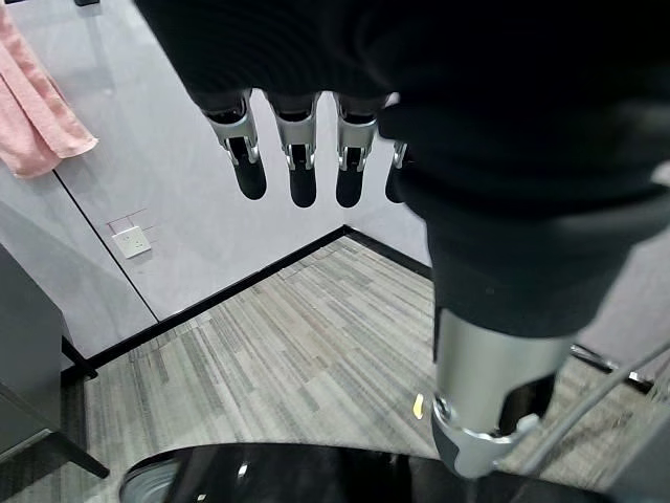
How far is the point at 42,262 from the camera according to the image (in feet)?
2.857

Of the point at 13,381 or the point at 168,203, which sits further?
the point at 168,203

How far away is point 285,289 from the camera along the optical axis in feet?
3.838

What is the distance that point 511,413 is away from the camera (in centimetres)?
7.4

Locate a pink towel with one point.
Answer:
(37, 106)

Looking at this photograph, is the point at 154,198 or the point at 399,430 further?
the point at 154,198

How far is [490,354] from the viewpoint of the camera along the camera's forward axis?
70 millimetres

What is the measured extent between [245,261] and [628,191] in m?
1.221

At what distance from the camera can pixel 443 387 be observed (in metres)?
0.085

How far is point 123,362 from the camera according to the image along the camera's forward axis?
1020mm

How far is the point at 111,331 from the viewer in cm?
104.0

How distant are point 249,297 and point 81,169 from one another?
0.590 metres

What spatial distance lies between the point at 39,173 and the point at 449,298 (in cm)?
103.6

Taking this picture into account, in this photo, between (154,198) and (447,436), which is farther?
(154,198)

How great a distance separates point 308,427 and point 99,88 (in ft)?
3.125

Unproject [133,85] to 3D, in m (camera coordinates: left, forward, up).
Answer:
(0.522, 0.819, 0.463)

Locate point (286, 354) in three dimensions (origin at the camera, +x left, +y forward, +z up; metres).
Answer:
(0.161, 0.943, -0.245)

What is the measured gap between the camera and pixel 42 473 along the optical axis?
78.1 centimetres
